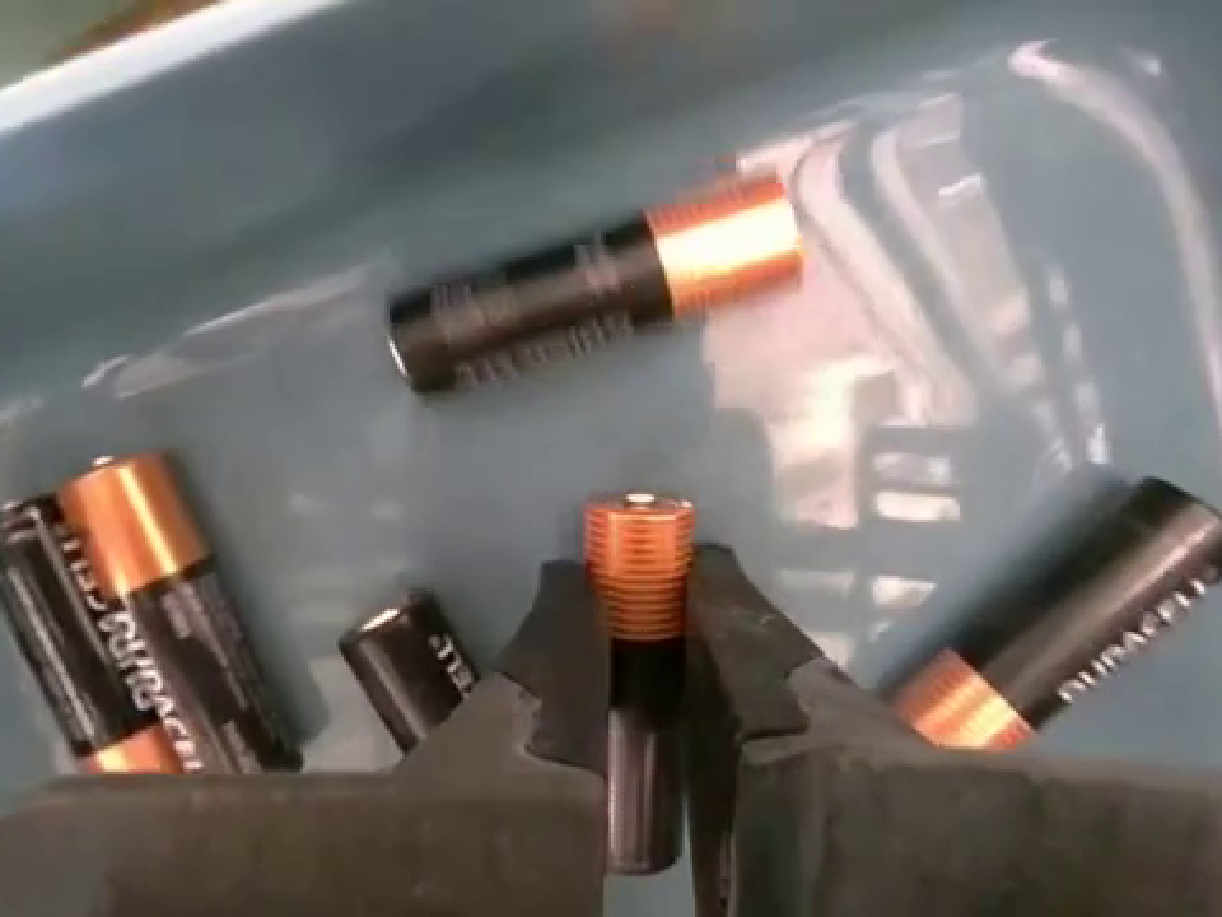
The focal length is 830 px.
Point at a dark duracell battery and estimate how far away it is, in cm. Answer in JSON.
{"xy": [1034, 653], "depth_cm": 10.2}
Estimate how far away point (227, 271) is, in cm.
10.4
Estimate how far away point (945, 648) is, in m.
0.106
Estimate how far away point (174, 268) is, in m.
0.104
